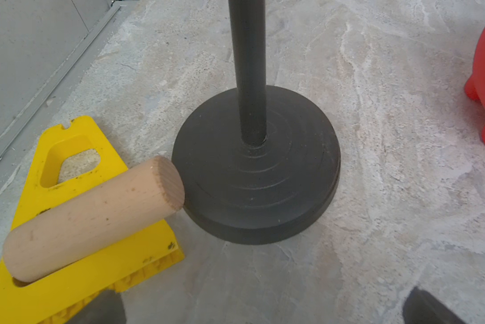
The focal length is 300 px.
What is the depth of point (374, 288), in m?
0.15
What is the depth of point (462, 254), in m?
0.16
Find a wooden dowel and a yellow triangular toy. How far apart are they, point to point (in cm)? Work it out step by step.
Wooden dowel: pixel (96, 219), depth: about 14.4 cm
Yellow triangular toy: pixel (58, 297), depth: about 14.3 cm
Gap across the image: about 3.9 cm
Depth gap = 14.4 - 14.3 = 0.1 cm
Straight-line distance = sqrt(gap across the image^2 + depth gap^2) = sqrt(3.9^2 + 0.1^2) = 3.9 cm
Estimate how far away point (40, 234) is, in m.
0.15
